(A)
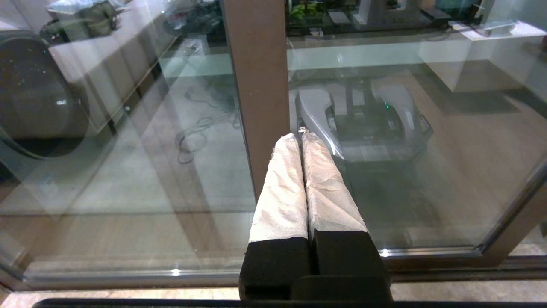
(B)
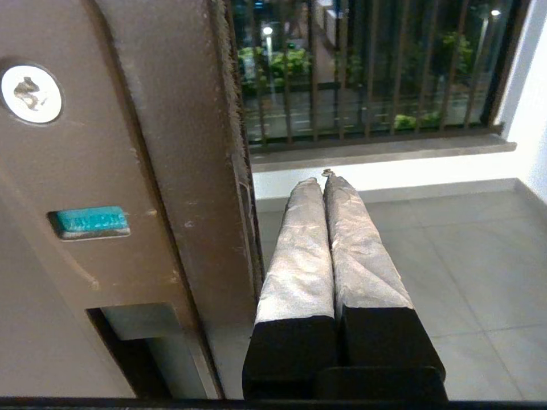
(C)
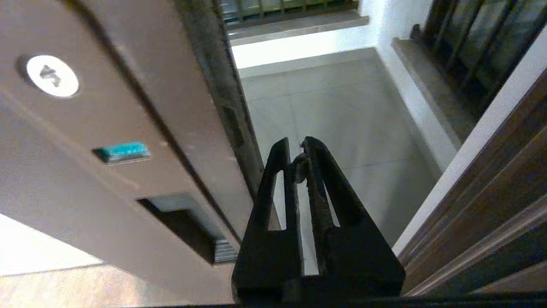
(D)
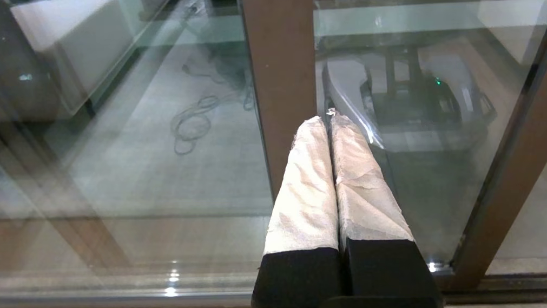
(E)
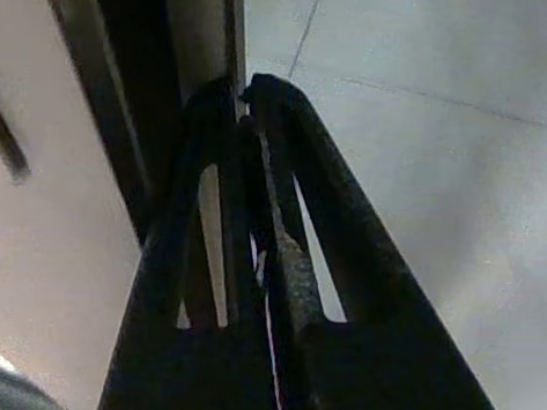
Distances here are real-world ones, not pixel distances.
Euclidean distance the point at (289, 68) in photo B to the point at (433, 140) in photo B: 86.8 centimeters
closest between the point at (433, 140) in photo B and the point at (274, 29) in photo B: the point at (274, 29) in photo B
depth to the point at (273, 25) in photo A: 33.8 centimeters
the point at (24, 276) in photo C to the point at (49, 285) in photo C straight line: 13.6 centimeters
